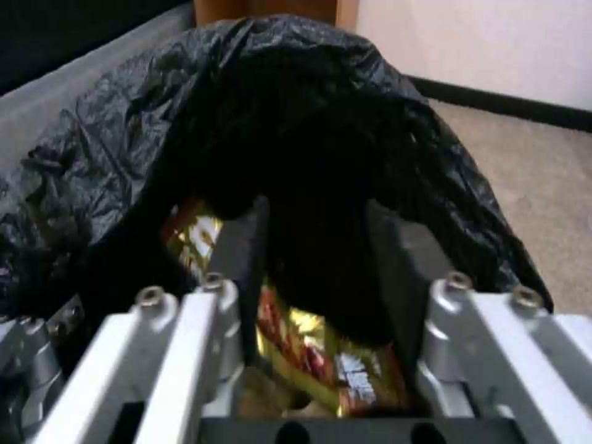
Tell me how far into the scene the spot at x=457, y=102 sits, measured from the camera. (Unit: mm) I'd say 1011 mm.
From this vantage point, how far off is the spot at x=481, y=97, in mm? Estimated at 981 mm.
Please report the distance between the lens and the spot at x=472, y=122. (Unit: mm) Close to 945 mm.
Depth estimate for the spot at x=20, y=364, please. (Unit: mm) About 127 mm from the camera.
